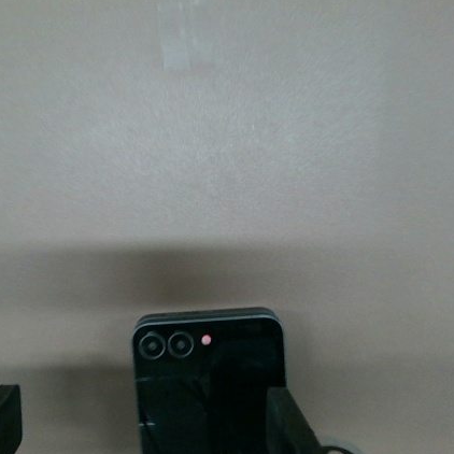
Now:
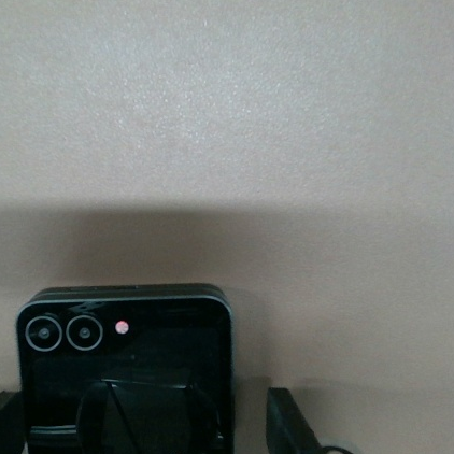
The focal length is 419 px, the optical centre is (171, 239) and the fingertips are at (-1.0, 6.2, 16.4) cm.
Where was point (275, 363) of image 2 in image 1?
[316, 363]
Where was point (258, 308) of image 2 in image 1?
[301, 323]
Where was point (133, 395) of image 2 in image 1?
[217, 390]
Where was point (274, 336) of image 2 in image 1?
[314, 343]
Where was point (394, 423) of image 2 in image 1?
[408, 406]
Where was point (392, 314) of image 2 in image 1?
[400, 324]
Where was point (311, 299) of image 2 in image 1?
[339, 315]
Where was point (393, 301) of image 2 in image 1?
[400, 315]
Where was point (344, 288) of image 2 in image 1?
[363, 306]
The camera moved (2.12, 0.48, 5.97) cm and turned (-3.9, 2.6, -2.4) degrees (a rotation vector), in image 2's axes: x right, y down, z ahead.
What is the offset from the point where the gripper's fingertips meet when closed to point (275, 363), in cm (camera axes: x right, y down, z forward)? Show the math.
Same point in image 1: (316, 363)
Lens distortion: small
Without the rotation = (316, 363) rotated by (3.9, -2.6, 2.4) degrees = (288, 336)
Disparity in y = 336 - 363 = -27 px
Pixels from centre = 336 - 239 = 97 px
Depth = (focal length * move down - pixels from centre * move ahead) / disparity = (419 * 0.48 - 97 * 5.97) / (-27) = (201.12 - 579.09) / (-27) = -377.97 / (-27) = 14.0 cm
Right of the camera = (x - centre x) * depth / focal length = (275 - 171) * 14.0 / 419 = 3.5 cm
Down from the camera = (y - centre y) * depth / focal length = (363 - 239) * 14.0 / 419 = 4.1 cm
From the fingertips = (right, down, depth) - fingertips = (3.5, 4.1, 14.0) - (-1.0, 6.2, 16.4) = (4.5, -2.1, -2.4) cm
If I closed now, would that point be between the fingertips? no
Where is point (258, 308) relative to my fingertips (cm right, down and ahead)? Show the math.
Same point in image 1: (301, 323)
Lens distortion: small, but the parallax is too slight for a reliable depth
Depth ~ 14.5 cm
Right of the camera = (x - centre x) * depth / focal length = (258 - 171) * 14.5 / 419 = 3.0 cm
Down from the camera = (y - centre y) * depth / focal length = (308 - 239) * 14.5 / 419 = 2.4 cm
From the fingertips = (right, down, depth) - fingertips = (3.0, 2.4, 14.5) - (-1.0, 6.2, 16.4) = (4.0, -3.8, -1.9) cm
If I closed now, would that point be between the fingertips? no
